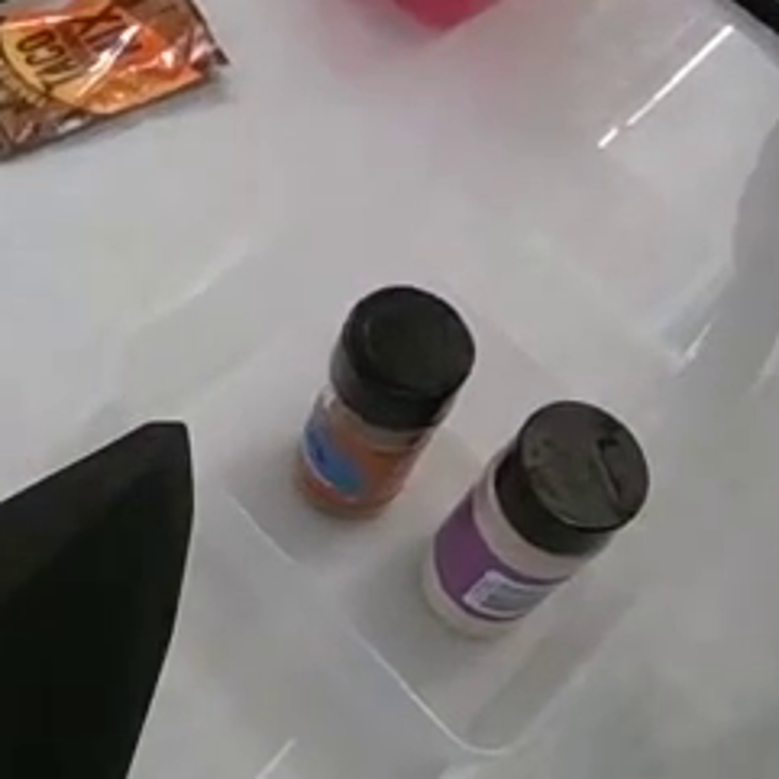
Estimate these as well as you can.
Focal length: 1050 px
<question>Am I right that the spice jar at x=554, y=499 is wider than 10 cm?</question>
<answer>No.</answer>
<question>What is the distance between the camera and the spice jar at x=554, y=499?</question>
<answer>12.6 in.</answer>
